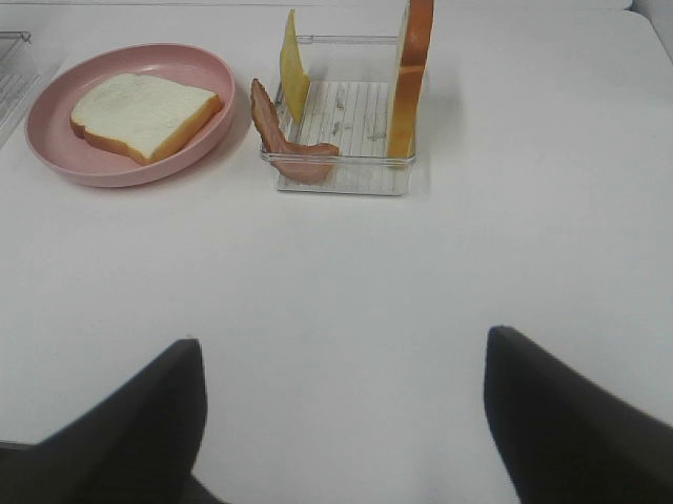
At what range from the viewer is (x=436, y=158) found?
50.0 centimetres

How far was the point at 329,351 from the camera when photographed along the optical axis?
0.377 m

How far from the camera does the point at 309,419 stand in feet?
1.140

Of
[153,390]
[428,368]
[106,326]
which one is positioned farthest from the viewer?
[106,326]

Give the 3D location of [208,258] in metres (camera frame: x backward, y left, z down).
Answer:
(-0.436, 0.106, 0.022)

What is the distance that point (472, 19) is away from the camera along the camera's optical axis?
2.136 feet

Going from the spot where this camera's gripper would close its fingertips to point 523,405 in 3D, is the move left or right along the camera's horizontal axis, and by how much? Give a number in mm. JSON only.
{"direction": "right", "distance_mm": 35}

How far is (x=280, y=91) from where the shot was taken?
50.6 cm

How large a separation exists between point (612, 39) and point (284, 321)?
0.507 meters

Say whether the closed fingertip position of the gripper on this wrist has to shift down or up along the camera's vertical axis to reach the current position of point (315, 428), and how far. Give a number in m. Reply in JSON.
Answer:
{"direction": "down", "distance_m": 0.097}

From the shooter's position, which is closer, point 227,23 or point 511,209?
point 511,209

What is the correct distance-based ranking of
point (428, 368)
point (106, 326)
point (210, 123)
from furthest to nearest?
point (210, 123)
point (106, 326)
point (428, 368)

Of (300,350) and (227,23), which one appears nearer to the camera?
(300,350)

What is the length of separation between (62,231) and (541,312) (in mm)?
400

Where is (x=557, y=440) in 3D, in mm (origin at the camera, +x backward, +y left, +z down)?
(-87, -36, 34)

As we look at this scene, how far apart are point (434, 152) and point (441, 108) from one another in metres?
0.068

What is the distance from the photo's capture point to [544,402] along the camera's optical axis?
0.091 meters

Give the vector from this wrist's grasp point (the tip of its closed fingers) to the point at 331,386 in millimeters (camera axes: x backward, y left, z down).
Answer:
(-240, 3, 75)

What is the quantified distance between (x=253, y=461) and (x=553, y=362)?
0.279m

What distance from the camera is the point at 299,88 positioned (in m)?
0.545

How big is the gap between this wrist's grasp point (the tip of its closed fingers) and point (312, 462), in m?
0.239

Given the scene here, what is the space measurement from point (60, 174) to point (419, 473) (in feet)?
1.277

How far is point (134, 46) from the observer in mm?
587

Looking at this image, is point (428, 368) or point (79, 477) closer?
point (79, 477)

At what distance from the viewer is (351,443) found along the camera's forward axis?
33.6 centimetres

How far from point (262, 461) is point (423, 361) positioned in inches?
4.94

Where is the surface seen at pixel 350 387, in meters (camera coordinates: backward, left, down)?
(-0.360, -0.010, 0.106)
